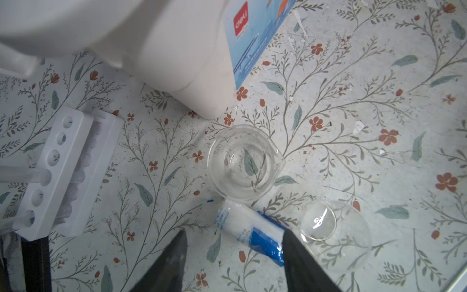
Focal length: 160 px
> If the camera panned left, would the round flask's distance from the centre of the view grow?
yes
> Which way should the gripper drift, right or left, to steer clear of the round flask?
left
